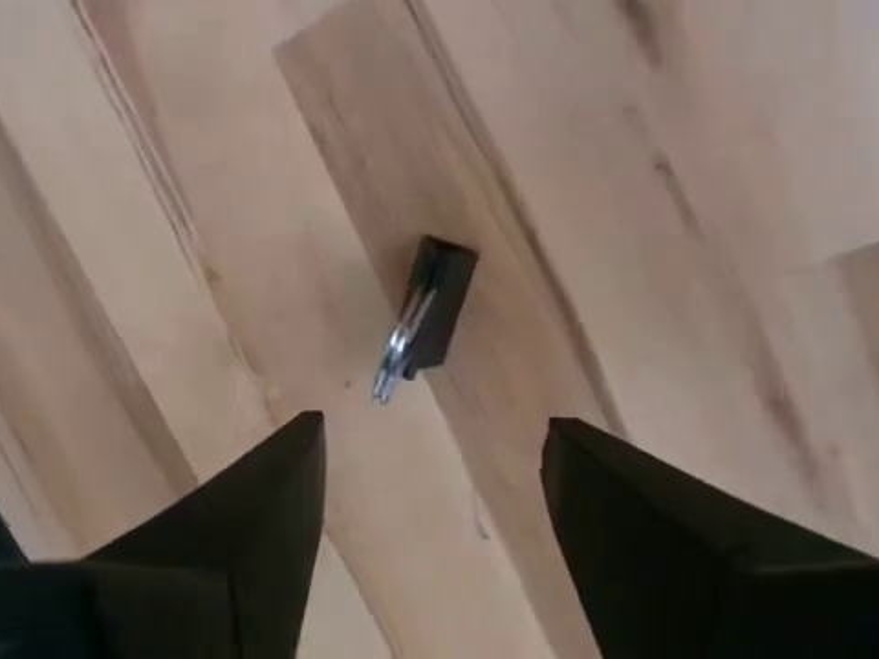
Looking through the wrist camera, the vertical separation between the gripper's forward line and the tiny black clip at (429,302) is 0.01 m up.
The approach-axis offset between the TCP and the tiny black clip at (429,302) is 0.05 m.
